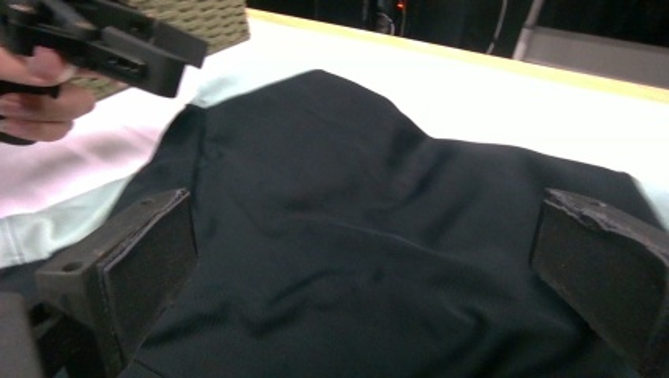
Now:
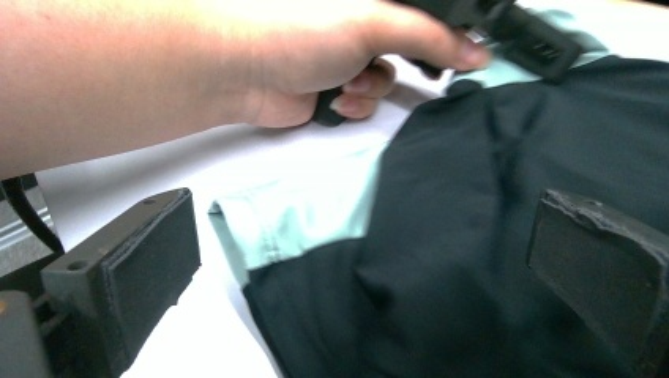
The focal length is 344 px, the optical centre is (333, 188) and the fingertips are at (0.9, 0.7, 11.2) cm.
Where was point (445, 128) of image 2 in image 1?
[175, 145]
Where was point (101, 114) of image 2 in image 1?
out of view
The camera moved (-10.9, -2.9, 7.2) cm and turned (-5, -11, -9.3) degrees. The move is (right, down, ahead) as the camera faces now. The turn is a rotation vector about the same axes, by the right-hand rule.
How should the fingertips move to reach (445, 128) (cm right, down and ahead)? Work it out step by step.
Match in image 1: (175, 145)
Lens distortion: small
Without the rotation = (175, 145) rotated by (5, 11, 9.3) degrees = (258, 99)
Disparity in x = 258 - 445 = -187 px
Pixels from centre = 258 - 333 = -75 px
Depth = (focal length · move right - pixels from centre · move ahead) / disparity = (344 · (-10.9) - (-75) · 7.2) / (-187) = (-3749.6 - (-540)) / (-187) = -3209.6 / (-187) = 17.2 cm
Right of the camera = (x - centre x) · depth / focal length = (445 - 333) · 17.2 / 344 = 5.6 cm
Down from the camera = (y - centre y) · depth / focal length = (128 - 188) · 17.2 / 344 = -3.0 cm
Offset = (right, down, depth) - fingertips = (5.6, -3.0, 17.2) - (0.9, 0.7, 11.2) = (4.7, -3.7, 6.0) cm
Would closing now pinch that exact spot? no
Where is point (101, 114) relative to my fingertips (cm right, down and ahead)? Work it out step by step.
Match in image 1: out of view, so can't triangulate
Depth by eye ≈ 16.2 cm
Right of the camera = (x - centre x) · depth / focal length = (101 - 333) · 16.2 / 344 = -10.9 cm
Down from the camera = (y - centre y) · depth / focal length = (114 - 188) · 16.2 / 344 = -3.5 cm
Offset = (right, down, depth) - fingertips = (-10.9, -3.5, 16.2) - (0.9, 0.7, 11.2) = (-11.8, -4.2, 5.0) cm
Would closing now pinch that exact spot? no
